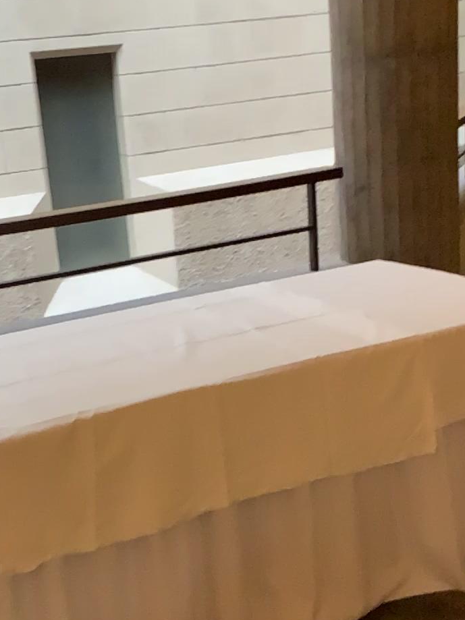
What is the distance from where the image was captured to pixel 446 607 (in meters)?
2.90

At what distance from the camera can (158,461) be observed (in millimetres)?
2487

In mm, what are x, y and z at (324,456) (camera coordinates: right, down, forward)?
(233, 369, 2709)

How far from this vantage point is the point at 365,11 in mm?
4549

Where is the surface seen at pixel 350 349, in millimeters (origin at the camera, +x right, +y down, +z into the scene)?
(298, 102, 2735)

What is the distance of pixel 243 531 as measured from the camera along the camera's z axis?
8.74 feet

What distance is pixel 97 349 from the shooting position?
2.88 metres

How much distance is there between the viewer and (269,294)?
135 inches

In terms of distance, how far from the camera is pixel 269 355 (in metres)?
2.71

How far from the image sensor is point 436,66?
180 inches

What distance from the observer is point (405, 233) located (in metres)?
4.66
